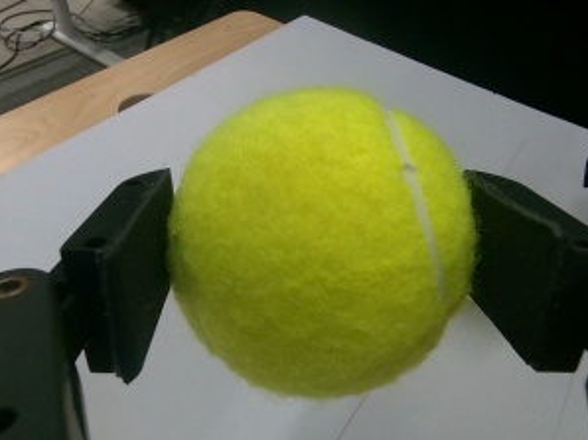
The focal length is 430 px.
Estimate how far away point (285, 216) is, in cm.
6.1
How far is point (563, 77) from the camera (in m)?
0.704
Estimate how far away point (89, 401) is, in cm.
21.7
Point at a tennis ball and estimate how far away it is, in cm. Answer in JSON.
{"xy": [324, 237], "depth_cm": 6.1}
